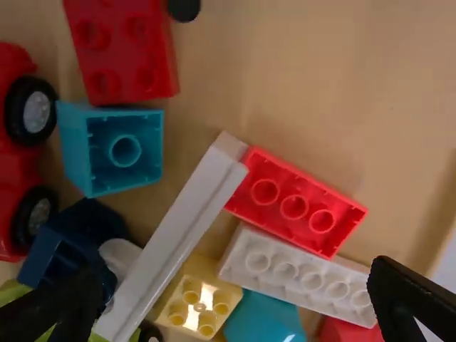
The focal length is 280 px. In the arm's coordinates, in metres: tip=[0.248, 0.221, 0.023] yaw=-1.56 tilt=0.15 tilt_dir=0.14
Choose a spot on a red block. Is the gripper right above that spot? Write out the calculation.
Red block: at (296, 201)
Going straight down, the gripper lands at: (236, 222)
Offset right in the picture ≈ 0.028 m
Offset up in the picture ≈ 0.009 m
Picture right, in the arm's axes = (cos(yaw), sin(yaw)) = (cos(-1.56), sin(-1.56)) = (0.011, -1.000)
Picture up, in the arm's axes = (-sin(yaw), cos(yaw)) = (1.000, 0.011)
Move = offset right × picture right + offset up × picture up = 0.028 × (0.011, -1.000) + 0.009 × (1.000, 0.011) = (0.009, -0.028) m
Target = tip + move = (0.248, 0.221) + (0.009, -0.028) = (0.257, 0.193) m
Length of the move = √(0.009² + (-0.028)²) = 0.029 m
Lined up (within 0.02 m)? 0.029 ≥ 0.02, so no
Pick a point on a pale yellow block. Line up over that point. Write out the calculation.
Pale yellow block: at (197, 300)
Going straight down, the gripper lands at: (236, 222)
Offset right in the picture ≈ -0.019 m
Offset up in the picture ≈ -0.040 m
Picture right, in the arm's axes = (cos(yaw), sin(yaw)) = (cos(-1.56), sin(-1.56)) = (0.011, -1.000)
Picture up, in the arm's axes = (-sin(yaw), cos(yaw)) = (1.000, 0.011)
Move = offset right × picture right + offset up × picture up = -0.019 × (0.011, -1.000) + (-0.040) × (1.000, 0.011) = (-0.040, 0.019) m
Target = tip + move = (0.248, 0.221) + (-0.040, 0.019) = (0.208, 0.240) m
Length of the move = √((-0.040)² + 0.019²) = 0.044 m
Lined up before moving (within 0.02 m)? 0.044 ≥ 0.02, so no
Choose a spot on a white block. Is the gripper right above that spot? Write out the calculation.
White block: at (296, 273)
Going straight down, the gripper lands at: (236, 222)
Offset right in the picture ≈ 0.030 m
Offset up in the picture ≈ -0.029 m
Picture right, in the arm's axes = (cos(yaw), sin(yaw)) = (cos(-1.56), sin(-1.56)) = (0.011, -1.000)
Picture up, in the arm's axes = (-sin(yaw), cos(yaw)) = (1.000, 0.011)
Move = offset right × picture right + offset up × picture up = 0.030 × (0.011, -1.000) + (-0.029) × (1.000, 0.011) = (-0.029, -0.030) m
Target = tip + move = (0.248, 0.221) + (-0.029, -0.030) = (0.219, 0.191) m
Length of the move = √((-0.029)² + (-0.030)²) = 0.042 m
Lined up (within 0.02 m)? 0.042 ≥ 0.02, so no
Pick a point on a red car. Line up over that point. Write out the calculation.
Red car: at (21, 142)
Going straight down, the gripper lands at: (236, 222)
Offset right in the picture ≈ -0.084 m
Offset up in the picture ≈ 0.041 m
Picture right, in the arm's axes = (cos(yaw), sin(yaw)) = (cos(-1.56), sin(-1.56)) = (0.011, -1.000)
Picture up, in the arm's axes = (-sin(yaw), cos(yaw)) = (1.000, 0.011)
Move = offset right × picture right + offset up × picture up = -0.084 × (0.011, -1.000) + 0.041 × (1.000, 0.011) = (0.040, 0.084) m
Target = tip + move = (0.248, 0.221) + (0.040, 0.084) = (0.288, 0.305) m
Length of the move = √(0.040² + 0.084²) = 0.093 m
Lined up before moving (within 0.02 m)? 0.093 ≥ 0.02, so no
